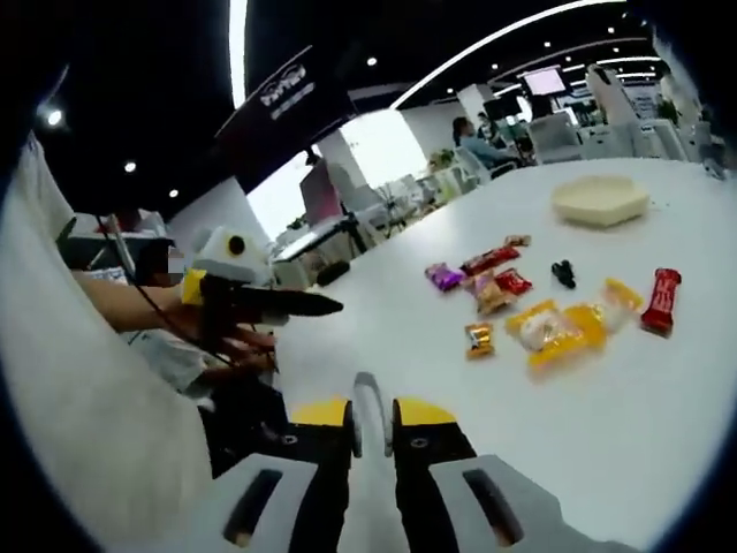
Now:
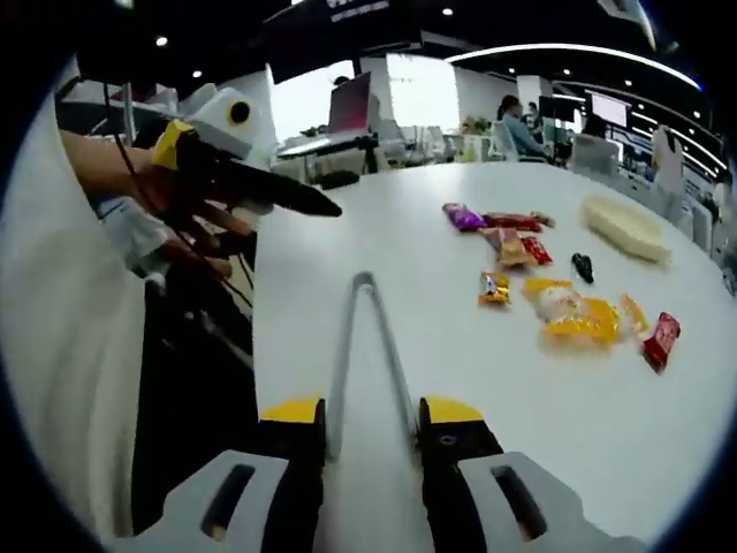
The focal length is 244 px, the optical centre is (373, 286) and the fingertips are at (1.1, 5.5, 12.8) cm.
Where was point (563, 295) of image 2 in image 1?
[541, 322]
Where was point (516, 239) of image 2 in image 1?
[491, 282]
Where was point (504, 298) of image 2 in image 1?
[488, 348]
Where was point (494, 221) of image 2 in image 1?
[471, 270]
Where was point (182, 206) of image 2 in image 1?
[212, 333]
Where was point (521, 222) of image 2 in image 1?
[496, 258]
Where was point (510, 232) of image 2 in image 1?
[486, 275]
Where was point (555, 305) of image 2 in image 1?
[535, 335]
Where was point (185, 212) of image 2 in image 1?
[216, 337]
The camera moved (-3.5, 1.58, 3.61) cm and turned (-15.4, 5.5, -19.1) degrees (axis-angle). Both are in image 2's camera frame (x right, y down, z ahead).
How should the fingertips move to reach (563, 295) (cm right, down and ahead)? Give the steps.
Match in image 1: (541, 322)
Lens distortion: too large to triangulate
Estimated depth ≈ 14.1 cm
Right of the camera ≈ 14.2 cm
Down from the camera ≈ 0.7 cm
Offset = (right, down, depth) − fingertips = (14.2, 0.7, 14.1) − (1.1, 5.5, 12.8) = (13.1, -4.8, 1.3) cm
Is that point where the fingertips would close? no
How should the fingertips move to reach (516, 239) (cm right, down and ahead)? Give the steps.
Match in image 1: (491, 282)
Lens distortion: too large to triangulate
Estimated depth ≈ 21.3 cm
Right of the camera ≈ 14.5 cm
Down from the camera ≈ -4.8 cm
Offset = (right, down, depth) − fingertips = (14.5, -4.8, 21.3) − (1.1, 5.5, 12.8) = (13.4, -10.3, 8.5) cm
Is that point where the fingertips would close? no
